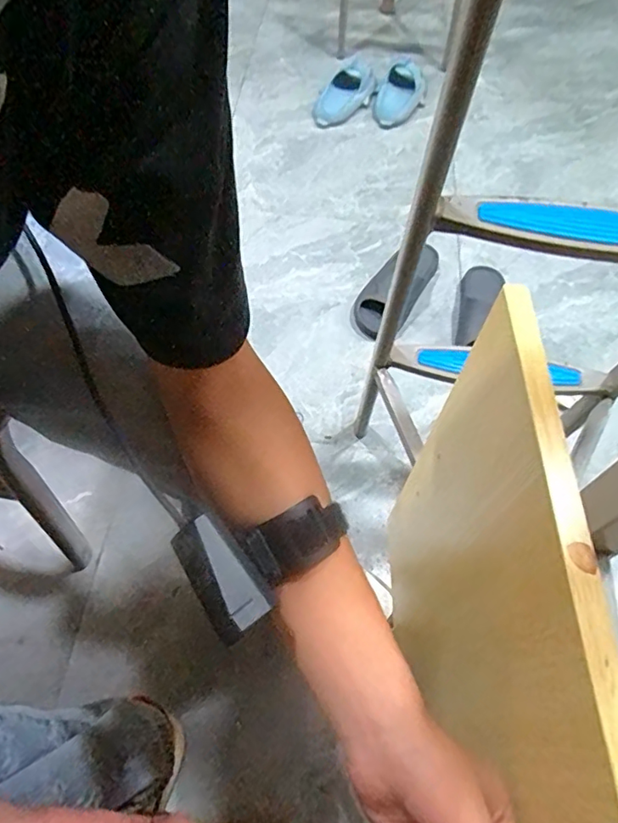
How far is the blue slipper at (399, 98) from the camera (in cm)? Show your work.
Edge pixels: (419, 67), (379, 126)
Physical size across the view: about 19.9 cm
Size in the image = sqrt((419 - 379)^2 + (126 - 67)^2) = 71 px
Focal length: about 540 px
Distance = focal length * physical size / size in the image = 540 * 19.9 / 71 = 151.4 cm
